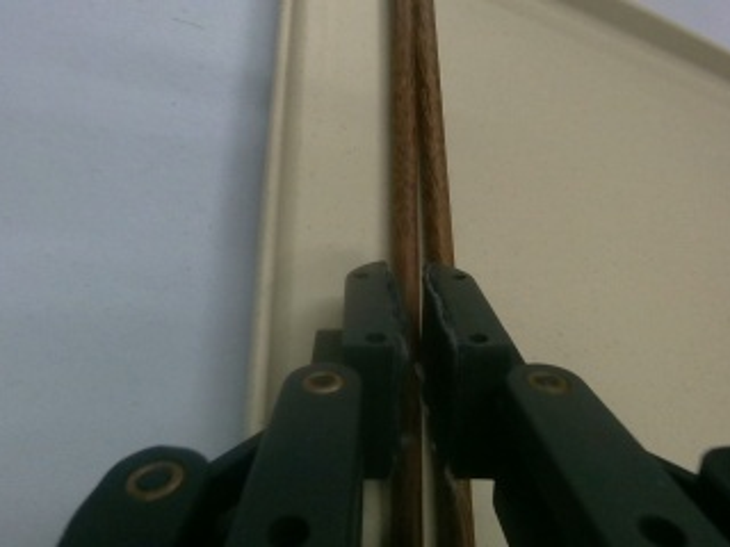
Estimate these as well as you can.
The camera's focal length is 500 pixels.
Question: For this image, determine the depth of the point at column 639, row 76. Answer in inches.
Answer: 8.7 inches

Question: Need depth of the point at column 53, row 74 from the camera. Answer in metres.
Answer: 0.111 metres

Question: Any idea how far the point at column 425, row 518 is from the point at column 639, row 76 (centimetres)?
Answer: 21.7 centimetres

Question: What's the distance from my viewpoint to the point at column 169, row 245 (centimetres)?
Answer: 10.8 centimetres

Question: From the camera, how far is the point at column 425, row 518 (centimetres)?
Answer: 8.9 centimetres

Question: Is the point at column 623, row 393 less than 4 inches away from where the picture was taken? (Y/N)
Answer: N

